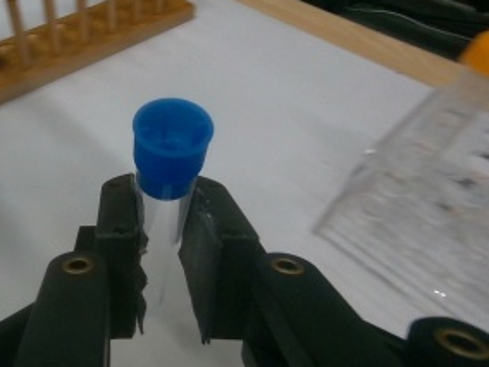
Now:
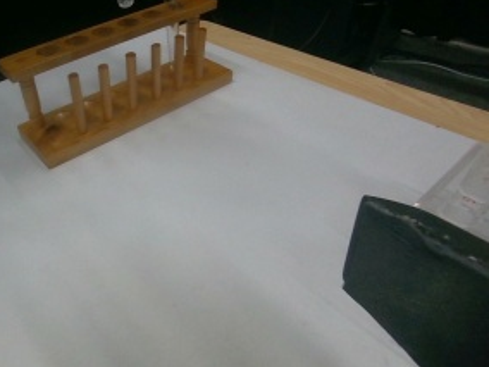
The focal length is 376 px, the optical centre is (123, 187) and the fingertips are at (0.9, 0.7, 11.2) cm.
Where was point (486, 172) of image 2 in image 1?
[442, 118]
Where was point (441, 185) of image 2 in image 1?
[396, 130]
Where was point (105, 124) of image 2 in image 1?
[53, 60]
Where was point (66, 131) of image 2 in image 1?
[8, 66]
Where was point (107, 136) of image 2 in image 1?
[56, 73]
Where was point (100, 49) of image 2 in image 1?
out of view
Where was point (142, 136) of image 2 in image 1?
[94, 74]
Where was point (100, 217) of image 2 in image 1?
[43, 163]
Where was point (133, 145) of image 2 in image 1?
[84, 83]
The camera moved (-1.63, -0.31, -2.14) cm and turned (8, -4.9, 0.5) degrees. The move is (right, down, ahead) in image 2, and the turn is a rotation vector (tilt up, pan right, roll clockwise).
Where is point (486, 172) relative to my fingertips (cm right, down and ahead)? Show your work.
Same point in image 1: (442, 118)
Lens distortion: small
Corrected for the turn = (442, 118) rotated by (-8, 4.9, -0.5) degrees = (495, 165)
Shift in x = 495 - 486 = 9 px, too small to triangulate
Estimated depth ≈ 20.4 cm
Right of the camera ≈ 19.9 cm
Down from the camera ≈ -0.8 cm
Offset = (right, down, depth) - fingertips = (19.9, -0.8, 20.4) - (0.9, 0.7, 11.2) = (19.0, -1.5, 9.2) cm
Between the fingers? no
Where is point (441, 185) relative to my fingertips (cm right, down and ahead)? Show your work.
Same point in image 1: (396, 130)
Lens distortion: small
Corrected for the turn = (396, 130) rotated by (-8, 4.9, -0.5) degrees = (444, 178)
Shift in y = 178 - 185 = -7 px, too small to triangulate
Estimated depth ≈ 19.9 cm
Right of the camera ≈ 17.1 cm
Down from the camera ≈ -0.1 cm
Offset = (right, down, depth) - fingertips = (17.1, -0.1, 19.9) - (0.9, 0.7, 11.2) = (16.2, -0.8, 8.7) cm
Between the fingers? no
